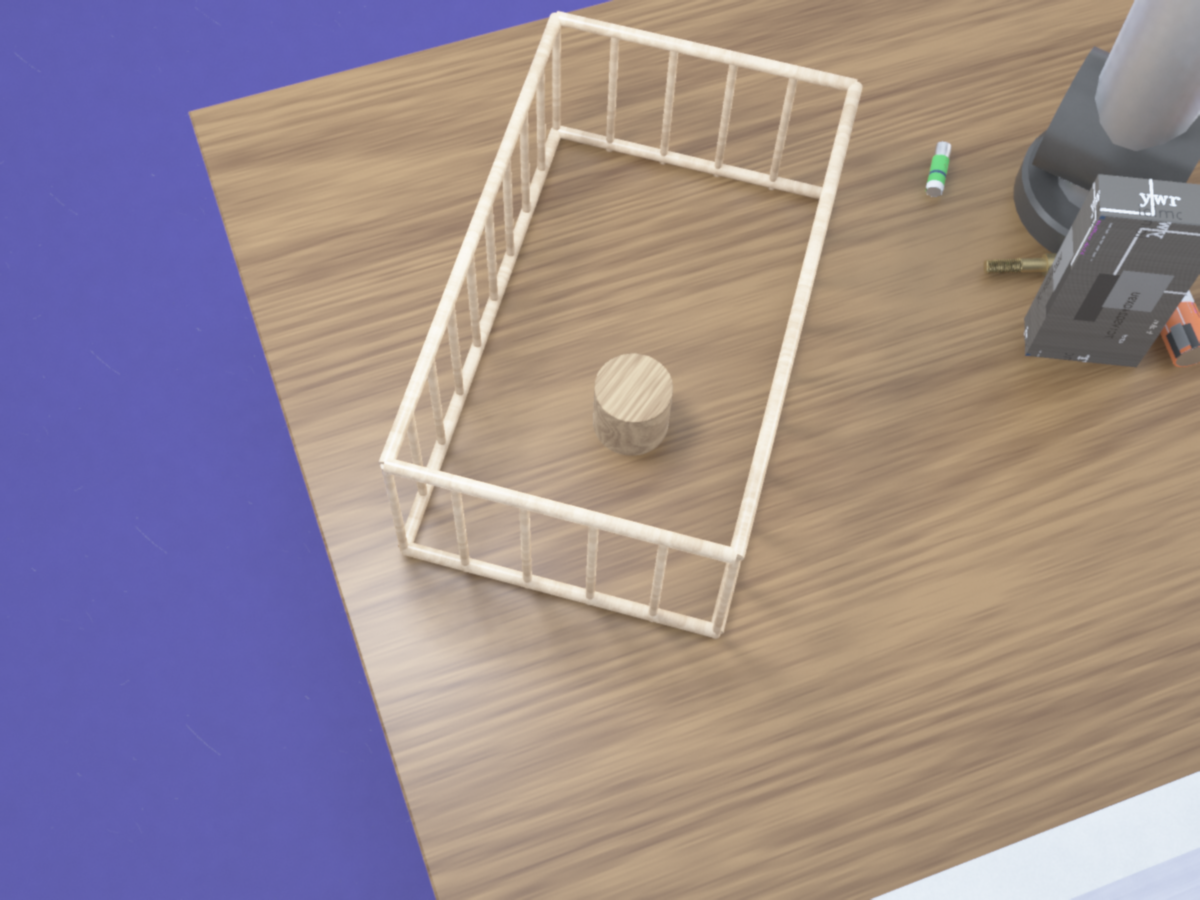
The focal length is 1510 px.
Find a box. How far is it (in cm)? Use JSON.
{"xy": [1118, 272], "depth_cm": 111.4}
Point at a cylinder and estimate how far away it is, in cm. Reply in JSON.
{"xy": [632, 404], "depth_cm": 113.4}
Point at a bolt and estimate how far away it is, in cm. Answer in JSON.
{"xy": [1020, 265], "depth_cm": 125.2}
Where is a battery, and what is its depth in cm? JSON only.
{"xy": [938, 169], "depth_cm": 129.4}
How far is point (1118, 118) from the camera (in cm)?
115.4
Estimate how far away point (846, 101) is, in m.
1.154
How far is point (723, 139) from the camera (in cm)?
125.7
